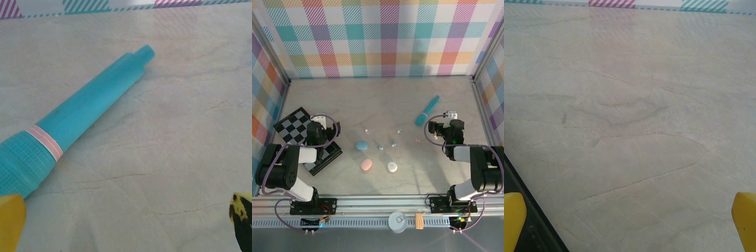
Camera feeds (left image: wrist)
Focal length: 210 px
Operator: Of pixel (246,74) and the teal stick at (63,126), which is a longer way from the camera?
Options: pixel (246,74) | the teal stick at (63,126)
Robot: pixel (246,74)
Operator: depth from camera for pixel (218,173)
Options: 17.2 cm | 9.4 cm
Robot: 17.2 cm
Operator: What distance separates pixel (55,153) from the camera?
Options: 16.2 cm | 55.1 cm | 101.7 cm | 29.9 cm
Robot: 16.2 cm
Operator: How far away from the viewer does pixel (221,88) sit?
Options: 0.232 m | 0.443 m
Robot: 0.232 m
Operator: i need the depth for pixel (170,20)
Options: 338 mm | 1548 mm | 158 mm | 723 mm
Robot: 338 mm
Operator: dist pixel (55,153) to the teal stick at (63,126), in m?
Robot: 0.023 m
